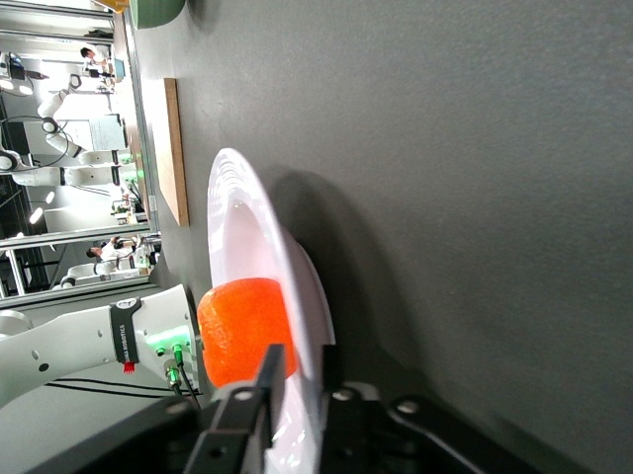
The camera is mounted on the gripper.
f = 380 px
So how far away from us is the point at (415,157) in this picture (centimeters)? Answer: Around 13.0 centimetres
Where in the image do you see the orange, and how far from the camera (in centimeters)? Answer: (242,331), 19.0 centimetres
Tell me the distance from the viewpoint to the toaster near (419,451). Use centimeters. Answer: No toaster in this image
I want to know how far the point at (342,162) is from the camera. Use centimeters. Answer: Around 17.2 centimetres
